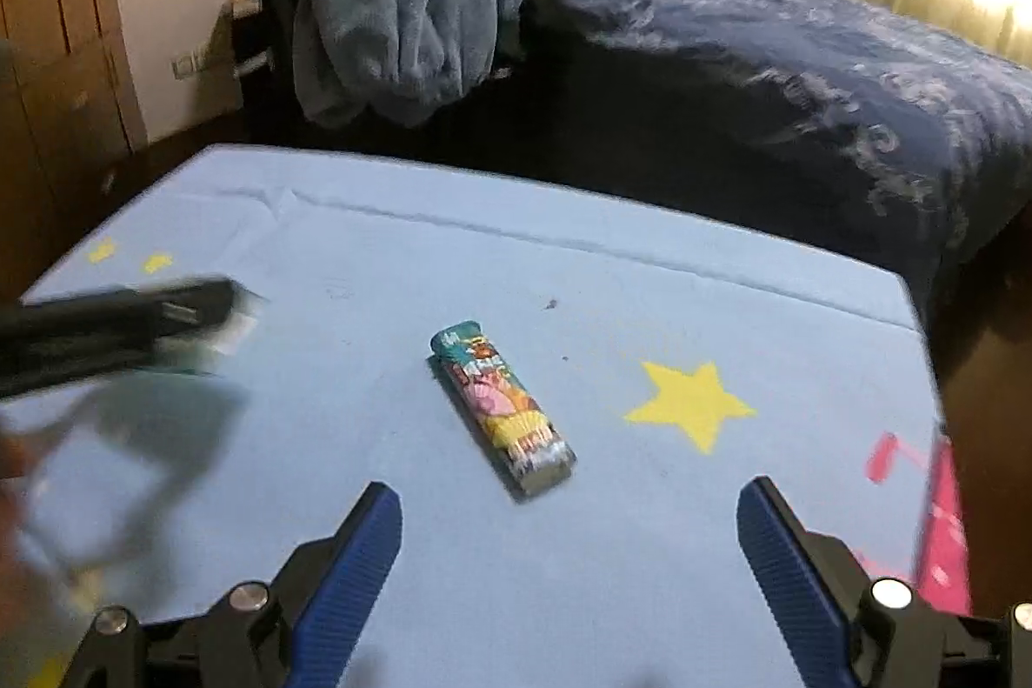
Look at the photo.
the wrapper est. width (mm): 23
